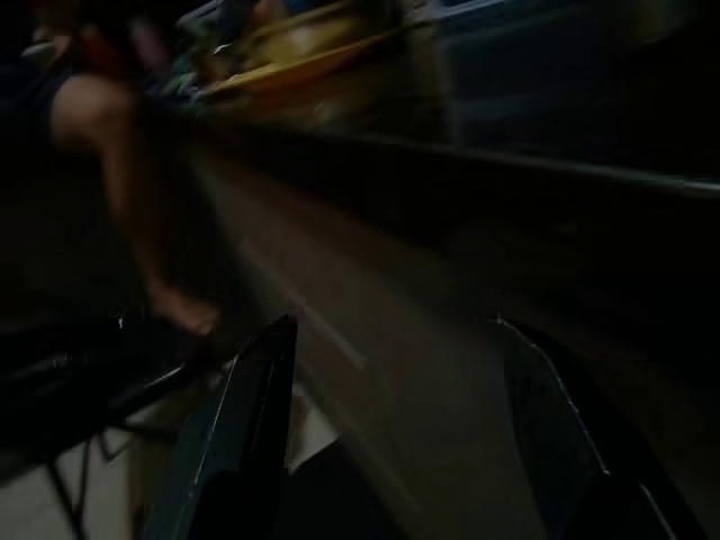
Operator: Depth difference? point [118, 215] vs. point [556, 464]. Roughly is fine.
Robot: 82 centimetres
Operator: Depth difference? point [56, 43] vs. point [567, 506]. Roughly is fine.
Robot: 85 centimetres
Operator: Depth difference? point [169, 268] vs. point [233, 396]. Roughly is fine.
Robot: 85 centimetres
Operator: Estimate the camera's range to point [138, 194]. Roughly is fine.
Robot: 90 centimetres
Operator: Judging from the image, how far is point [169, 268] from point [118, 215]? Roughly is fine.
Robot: 14 centimetres
